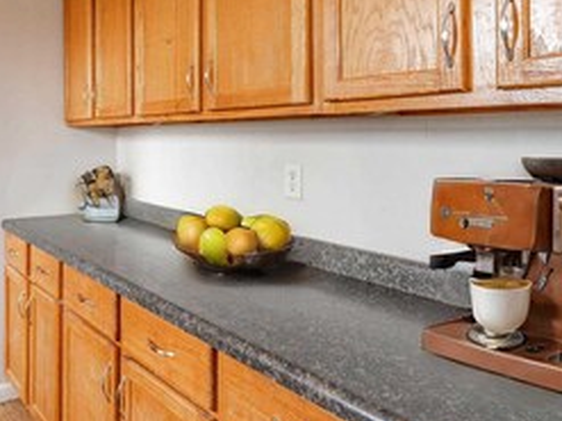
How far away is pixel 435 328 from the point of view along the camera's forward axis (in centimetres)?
124

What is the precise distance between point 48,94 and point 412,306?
1.97m

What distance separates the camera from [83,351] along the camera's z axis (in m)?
1.85

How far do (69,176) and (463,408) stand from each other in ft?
7.31

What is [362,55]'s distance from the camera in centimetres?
134

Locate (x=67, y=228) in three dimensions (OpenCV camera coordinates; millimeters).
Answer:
(-965, 88, 2319)

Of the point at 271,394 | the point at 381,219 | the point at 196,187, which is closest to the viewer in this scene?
the point at 271,394

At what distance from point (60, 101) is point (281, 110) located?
158 cm

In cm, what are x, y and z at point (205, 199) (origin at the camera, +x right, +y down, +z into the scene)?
(-34, -5, 233)

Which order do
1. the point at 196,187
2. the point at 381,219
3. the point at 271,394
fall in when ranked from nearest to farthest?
the point at 271,394 → the point at 381,219 → the point at 196,187

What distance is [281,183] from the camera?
2005 mm

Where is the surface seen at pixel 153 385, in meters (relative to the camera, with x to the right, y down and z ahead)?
(-0.36, 0.47, 1.51)

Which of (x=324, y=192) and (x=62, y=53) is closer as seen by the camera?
(x=324, y=192)

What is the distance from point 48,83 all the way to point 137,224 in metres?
0.87

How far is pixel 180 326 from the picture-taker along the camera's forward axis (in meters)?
1.36

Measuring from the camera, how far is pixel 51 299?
2056 mm

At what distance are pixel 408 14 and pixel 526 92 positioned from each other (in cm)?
29

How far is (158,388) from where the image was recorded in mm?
1494

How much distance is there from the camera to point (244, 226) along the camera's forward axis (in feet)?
5.83

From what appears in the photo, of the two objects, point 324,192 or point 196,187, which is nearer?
point 324,192

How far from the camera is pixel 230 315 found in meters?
1.33

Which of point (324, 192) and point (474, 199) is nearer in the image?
point (474, 199)

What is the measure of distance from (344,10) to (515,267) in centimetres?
66
